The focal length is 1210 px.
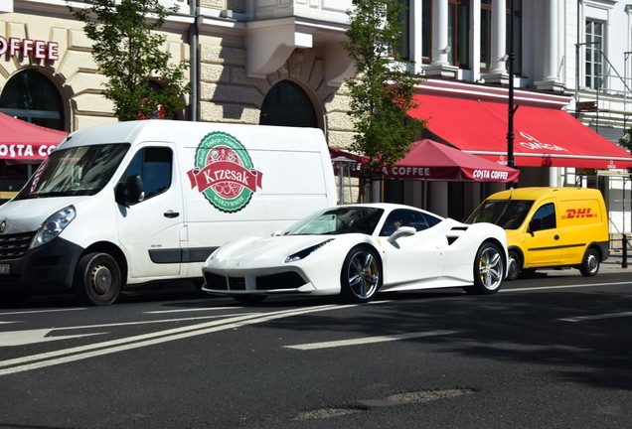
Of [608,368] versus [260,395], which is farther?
[608,368]

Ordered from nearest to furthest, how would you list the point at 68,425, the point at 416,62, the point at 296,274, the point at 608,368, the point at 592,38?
the point at 68,425 < the point at 608,368 < the point at 296,274 < the point at 416,62 < the point at 592,38

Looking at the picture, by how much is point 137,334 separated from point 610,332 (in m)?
4.54

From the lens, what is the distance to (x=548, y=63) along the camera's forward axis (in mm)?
37000

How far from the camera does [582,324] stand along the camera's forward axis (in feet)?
40.3

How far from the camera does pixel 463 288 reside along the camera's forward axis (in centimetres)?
1714

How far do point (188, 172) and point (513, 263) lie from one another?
8473 mm

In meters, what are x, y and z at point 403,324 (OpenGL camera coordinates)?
(0.87, -1.08, -11.89)

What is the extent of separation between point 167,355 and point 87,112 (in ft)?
49.5

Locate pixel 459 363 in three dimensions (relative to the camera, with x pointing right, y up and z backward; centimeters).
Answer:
(111, -115, -930)

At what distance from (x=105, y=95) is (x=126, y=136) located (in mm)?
5143

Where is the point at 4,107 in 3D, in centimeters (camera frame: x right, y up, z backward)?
(-590, 202, -2281)

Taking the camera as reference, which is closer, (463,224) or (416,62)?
(463,224)

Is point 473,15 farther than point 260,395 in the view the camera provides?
Yes

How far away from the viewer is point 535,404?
7.72 m

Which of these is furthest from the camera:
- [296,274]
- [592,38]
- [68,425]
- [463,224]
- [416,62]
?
[592,38]

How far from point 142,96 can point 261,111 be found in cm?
612

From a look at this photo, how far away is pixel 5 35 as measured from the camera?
22234mm

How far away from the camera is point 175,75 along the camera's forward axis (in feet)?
69.2

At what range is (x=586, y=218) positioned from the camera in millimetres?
25219

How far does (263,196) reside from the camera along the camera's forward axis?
18109mm

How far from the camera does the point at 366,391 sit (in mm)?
8086

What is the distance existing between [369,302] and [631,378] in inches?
243
